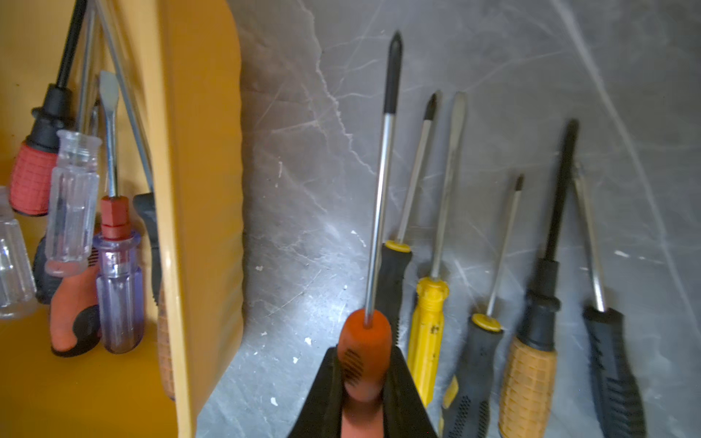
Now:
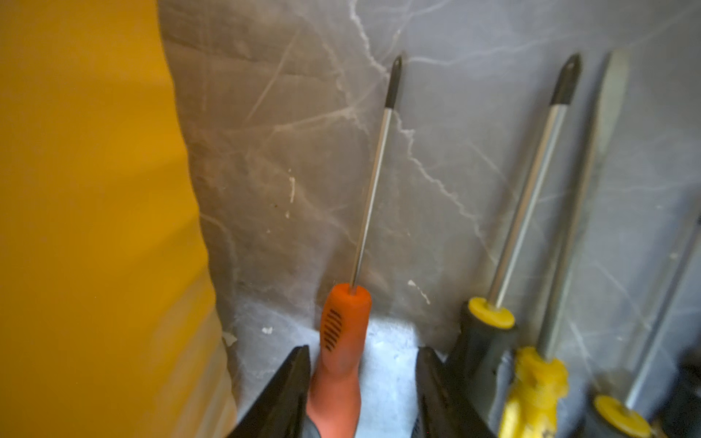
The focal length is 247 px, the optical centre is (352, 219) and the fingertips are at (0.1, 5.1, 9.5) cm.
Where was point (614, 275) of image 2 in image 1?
[476, 226]
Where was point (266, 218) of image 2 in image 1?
[263, 188]
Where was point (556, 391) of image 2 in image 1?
[437, 297]
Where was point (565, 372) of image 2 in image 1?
[445, 287]
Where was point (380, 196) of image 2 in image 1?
[333, 174]
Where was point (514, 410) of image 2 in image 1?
[416, 315]
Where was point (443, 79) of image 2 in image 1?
[367, 105]
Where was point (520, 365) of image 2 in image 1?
[419, 285]
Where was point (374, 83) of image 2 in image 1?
[329, 106]
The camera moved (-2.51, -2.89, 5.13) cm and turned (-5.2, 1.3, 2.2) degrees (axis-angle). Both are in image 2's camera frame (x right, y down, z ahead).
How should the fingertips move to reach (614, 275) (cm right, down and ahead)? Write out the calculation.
Same point in image 1: (476, 226)
Lens distortion: small
With the camera's turn undone = (476, 226) rotated by (5.2, -1.3, -2.2) degrees = (469, 199)
Parallax in x = 469 - 614 = -145 px
Pixels from centre = 469 - 352 = 117 px
Depth = (focal length × move right - pixels from centre × move ahead) / parallax = (247 × (-2.51) - 117 × 5.13) / (-145) = (-619.97 - 600.21) / (-145) = -1220.18 / (-145) = 8.4 cm
Right of the camera = (x - centre x) × depth / focal length = (614 - 352) × 8.4 / 247 = 8.9 cm
Down from the camera = (y - centre y) × depth / focal length = (275 - 219) × 8.4 / 247 = 1.9 cm
From the fingertips = (right, down, depth) - fingertips = (8.9, 1.9, 8.4) - (0.1, 5.1, 9.5) = (8.8, -3.2, -1.1) cm
Is that point where the fingertips would close? no
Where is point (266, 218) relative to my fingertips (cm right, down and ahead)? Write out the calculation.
Same point in image 1: (263, 188)
Lens distortion: small, but non-square pixels can throw off triangulation
Depth by eye ≈ 9.6 cm
Right of the camera = (x - centre x) × depth / focal length = (266 - 352) × 9.6 / 247 = -3.3 cm
Down from the camera = (y - centre y) × depth / focal length = (218 - 219) × 9.6 / 247 = 0.0 cm
From the fingertips = (right, down, depth) - fingertips = (-3.3, 0.0, 9.6) - (0.1, 5.1, 9.5) = (-3.4, -5.1, 0.1) cm
Is that point where the fingertips would close? no
